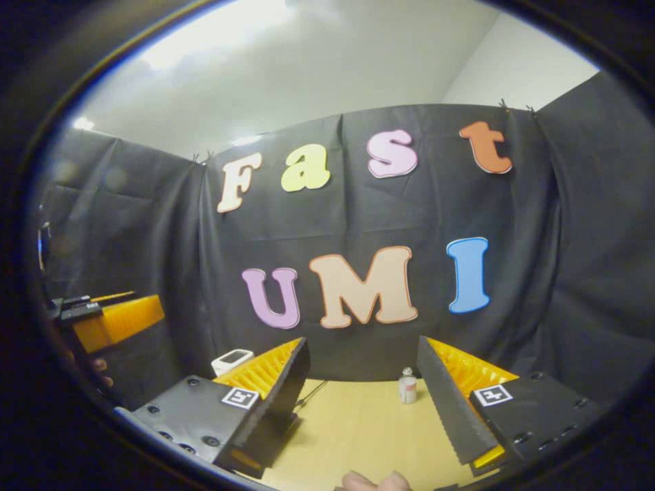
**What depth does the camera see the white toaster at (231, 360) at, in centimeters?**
76.0 centimeters

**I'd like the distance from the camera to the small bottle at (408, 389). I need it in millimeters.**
530 millimeters

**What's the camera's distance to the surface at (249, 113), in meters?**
1.666 meters

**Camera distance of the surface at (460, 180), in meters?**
0.685 meters

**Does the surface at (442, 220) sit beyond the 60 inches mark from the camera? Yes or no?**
no

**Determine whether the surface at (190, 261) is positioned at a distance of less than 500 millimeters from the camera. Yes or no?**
no

